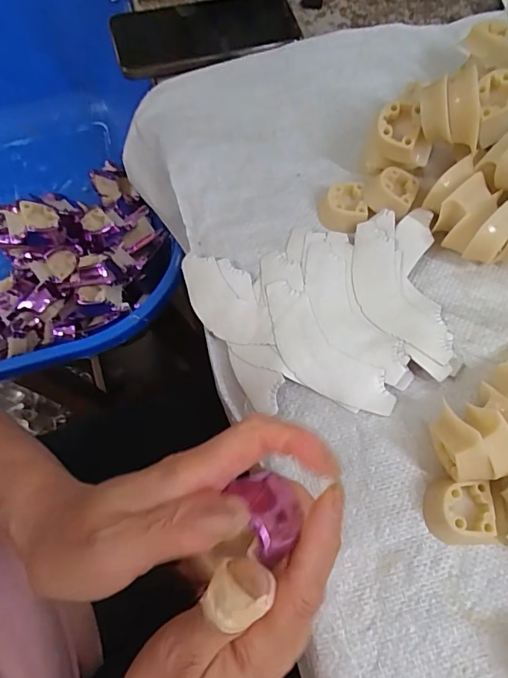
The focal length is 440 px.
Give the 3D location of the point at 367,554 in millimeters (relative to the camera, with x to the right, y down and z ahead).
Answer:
(67, 124, 237)

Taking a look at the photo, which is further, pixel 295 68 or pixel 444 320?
pixel 295 68

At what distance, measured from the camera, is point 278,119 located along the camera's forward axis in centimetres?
38.4

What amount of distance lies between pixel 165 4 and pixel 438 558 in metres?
0.543

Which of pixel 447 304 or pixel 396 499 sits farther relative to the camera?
pixel 447 304

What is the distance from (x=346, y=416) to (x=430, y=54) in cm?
33.9

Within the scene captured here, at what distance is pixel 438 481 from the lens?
0.803 feet

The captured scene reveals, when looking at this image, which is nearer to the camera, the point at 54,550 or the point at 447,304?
the point at 54,550

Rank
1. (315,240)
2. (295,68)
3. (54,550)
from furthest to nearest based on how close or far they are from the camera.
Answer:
(295,68)
(315,240)
(54,550)

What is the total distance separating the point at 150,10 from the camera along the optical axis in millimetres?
470

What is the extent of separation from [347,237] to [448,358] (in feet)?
0.389

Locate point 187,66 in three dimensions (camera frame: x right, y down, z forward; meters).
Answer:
(-0.050, -0.234, 0.415)

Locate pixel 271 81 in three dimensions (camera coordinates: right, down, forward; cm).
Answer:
(2.1, -21.9, 39.7)

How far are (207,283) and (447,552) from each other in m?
0.235

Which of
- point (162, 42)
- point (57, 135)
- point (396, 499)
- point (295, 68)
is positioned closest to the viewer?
point (396, 499)

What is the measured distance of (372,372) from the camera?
27.3cm

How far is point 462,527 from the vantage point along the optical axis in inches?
8.66

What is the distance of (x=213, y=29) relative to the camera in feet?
1.572

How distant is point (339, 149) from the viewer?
0.361m

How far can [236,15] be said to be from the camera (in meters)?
0.465

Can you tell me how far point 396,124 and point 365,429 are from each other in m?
0.217

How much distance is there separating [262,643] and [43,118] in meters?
0.861

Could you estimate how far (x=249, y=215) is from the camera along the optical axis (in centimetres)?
35.0
